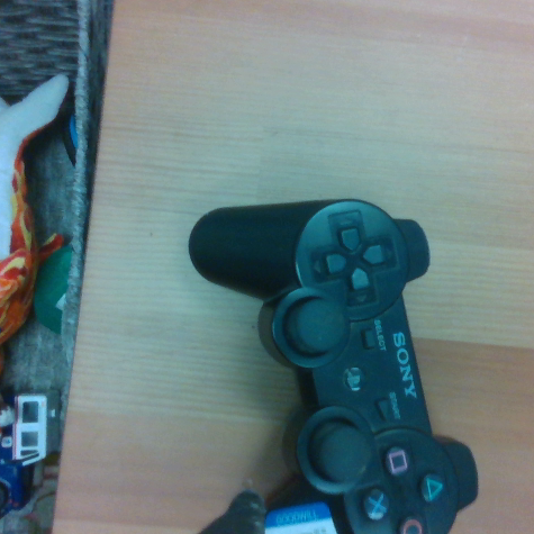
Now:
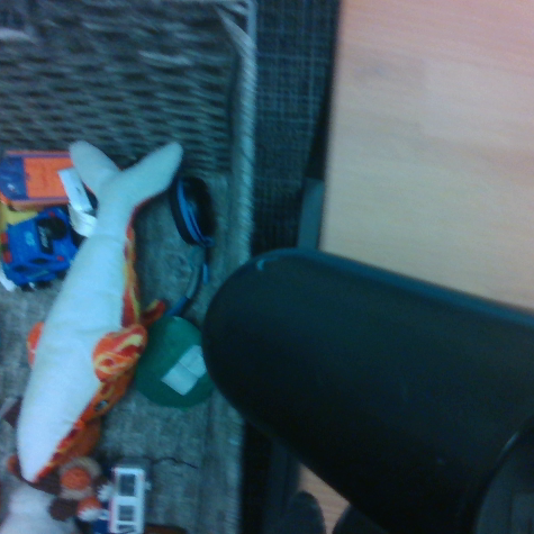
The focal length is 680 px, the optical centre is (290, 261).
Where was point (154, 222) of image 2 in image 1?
[53, 160]
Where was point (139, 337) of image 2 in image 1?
[23, 260]
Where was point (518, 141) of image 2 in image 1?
out of view
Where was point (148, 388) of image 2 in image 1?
[49, 318]
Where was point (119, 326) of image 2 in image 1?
[8, 254]
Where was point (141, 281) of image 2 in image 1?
[41, 220]
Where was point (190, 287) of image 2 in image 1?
hidden
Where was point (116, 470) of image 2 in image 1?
[19, 399]
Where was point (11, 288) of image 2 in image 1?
out of view
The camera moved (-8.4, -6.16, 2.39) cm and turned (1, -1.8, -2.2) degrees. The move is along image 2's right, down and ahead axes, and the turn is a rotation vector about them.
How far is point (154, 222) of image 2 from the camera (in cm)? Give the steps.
Match in image 1: (53, 160)
Lens distortion: small
With the camera's turn undone = (53, 160) rotated by (-1, 1.8, 2.2) degrees = (81, 165)
Disparity in x = 81 - 154 = -73 px
Pixels from centre = 81 - 290 = -209 px
Depth = (focal length * move right - pixels from centre * move ahead) / disparity = (680 * (-8.4) - (-209) * 2.39) / (-73) = (-5712 - (-499.51)) / (-73) = -5212.49 / (-73) = 71.4 cm
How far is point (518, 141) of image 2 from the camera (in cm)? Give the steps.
Match in image 1: out of view, so can't triangulate
Estimated depth ≈ 28.8 cm
